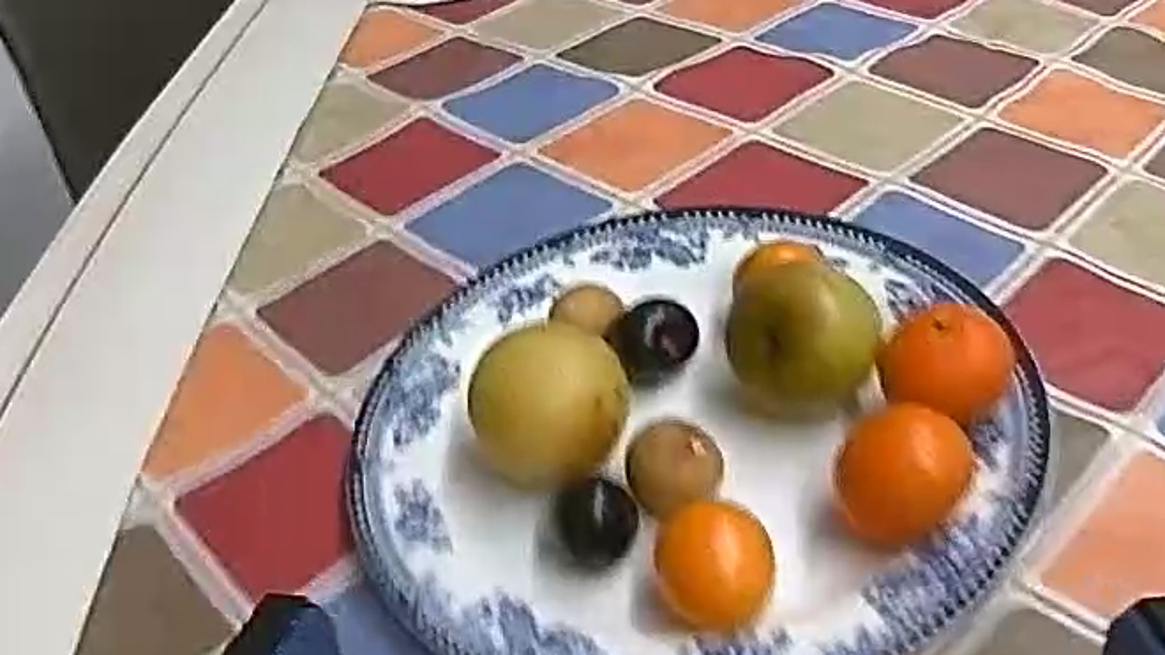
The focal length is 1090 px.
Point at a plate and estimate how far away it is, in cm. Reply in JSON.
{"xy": [463, 555], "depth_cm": 30.0}
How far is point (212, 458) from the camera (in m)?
0.35
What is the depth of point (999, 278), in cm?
40.0
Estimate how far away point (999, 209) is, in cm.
43.7
